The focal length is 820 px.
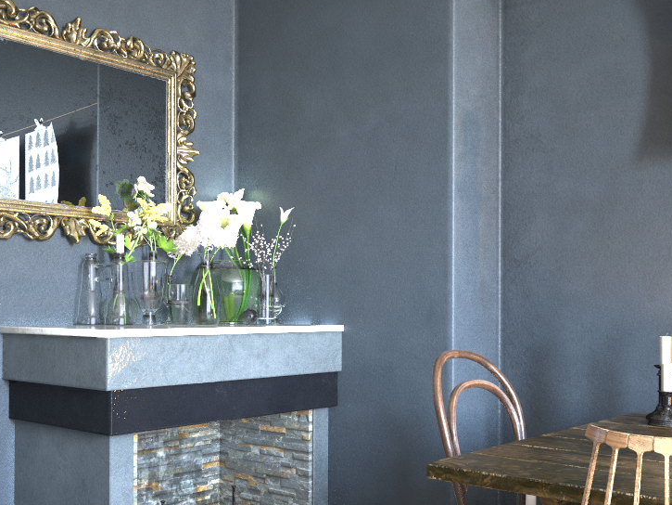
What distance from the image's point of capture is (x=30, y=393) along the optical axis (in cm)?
263

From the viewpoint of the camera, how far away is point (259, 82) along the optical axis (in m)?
3.42

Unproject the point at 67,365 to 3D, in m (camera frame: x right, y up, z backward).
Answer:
(-0.79, -0.33, -2.45)

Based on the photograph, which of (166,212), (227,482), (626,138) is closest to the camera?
(626,138)

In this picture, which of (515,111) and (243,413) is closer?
(243,413)

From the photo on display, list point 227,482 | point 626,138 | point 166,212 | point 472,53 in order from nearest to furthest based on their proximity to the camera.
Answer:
1. point 626,138
2. point 472,53
3. point 166,212
4. point 227,482

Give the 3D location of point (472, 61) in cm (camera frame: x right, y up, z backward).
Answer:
(47, 66, -286)

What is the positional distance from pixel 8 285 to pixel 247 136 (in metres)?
1.16

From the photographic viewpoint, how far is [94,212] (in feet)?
9.38

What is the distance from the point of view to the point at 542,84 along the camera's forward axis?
2.88 m

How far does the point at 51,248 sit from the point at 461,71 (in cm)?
152

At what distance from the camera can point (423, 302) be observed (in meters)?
2.80

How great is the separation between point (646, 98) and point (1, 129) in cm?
208

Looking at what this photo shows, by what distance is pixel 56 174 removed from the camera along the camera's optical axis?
2870 mm

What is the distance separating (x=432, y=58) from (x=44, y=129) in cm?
133

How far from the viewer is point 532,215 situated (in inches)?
113

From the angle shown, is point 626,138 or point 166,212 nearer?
point 626,138

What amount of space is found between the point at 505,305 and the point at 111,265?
1384 millimetres

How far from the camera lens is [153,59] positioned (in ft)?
10.5

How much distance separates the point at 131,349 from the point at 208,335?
11.1 inches

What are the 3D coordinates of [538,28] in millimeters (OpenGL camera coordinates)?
(710, 784, -2908)

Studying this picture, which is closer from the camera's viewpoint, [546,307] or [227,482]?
[546,307]

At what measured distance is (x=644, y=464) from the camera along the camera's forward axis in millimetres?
1584
